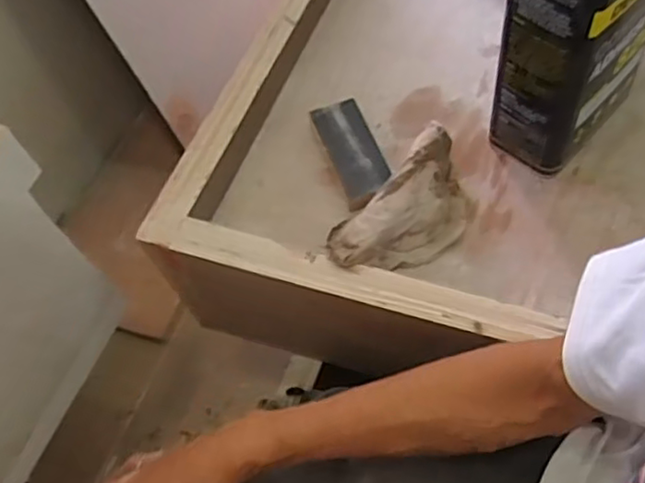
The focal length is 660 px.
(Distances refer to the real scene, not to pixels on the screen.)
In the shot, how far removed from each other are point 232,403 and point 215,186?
0.41 m

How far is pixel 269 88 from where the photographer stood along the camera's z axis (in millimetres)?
712

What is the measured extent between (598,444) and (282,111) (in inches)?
18.76

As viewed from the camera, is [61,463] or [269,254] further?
[61,463]

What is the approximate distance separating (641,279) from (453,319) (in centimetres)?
19.7

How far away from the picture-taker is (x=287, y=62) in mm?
739

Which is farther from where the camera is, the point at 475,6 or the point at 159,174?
the point at 159,174

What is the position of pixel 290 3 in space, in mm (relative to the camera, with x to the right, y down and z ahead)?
(-31, -264, 757)

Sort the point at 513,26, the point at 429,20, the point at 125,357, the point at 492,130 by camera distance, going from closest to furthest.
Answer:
the point at 513,26
the point at 492,130
the point at 429,20
the point at 125,357

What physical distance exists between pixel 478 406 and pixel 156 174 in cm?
80.9

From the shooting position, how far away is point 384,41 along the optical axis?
75.7 centimetres

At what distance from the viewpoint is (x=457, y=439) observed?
1.570ft

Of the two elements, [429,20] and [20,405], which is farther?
[429,20]

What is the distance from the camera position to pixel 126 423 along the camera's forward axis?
93.6cm

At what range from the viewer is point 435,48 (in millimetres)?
758

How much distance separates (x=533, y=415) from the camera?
1.518ft

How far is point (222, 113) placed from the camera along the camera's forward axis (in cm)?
70.4

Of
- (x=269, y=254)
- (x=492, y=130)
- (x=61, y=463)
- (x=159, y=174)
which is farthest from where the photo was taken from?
(x=159, y=174)

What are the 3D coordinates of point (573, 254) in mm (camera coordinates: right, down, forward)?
(245, 12, 609)

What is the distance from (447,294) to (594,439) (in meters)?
0.18

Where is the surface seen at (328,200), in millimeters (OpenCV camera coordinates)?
(10, -41, 668)

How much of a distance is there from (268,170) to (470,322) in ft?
0.91

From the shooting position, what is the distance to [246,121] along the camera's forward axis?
0.69 m
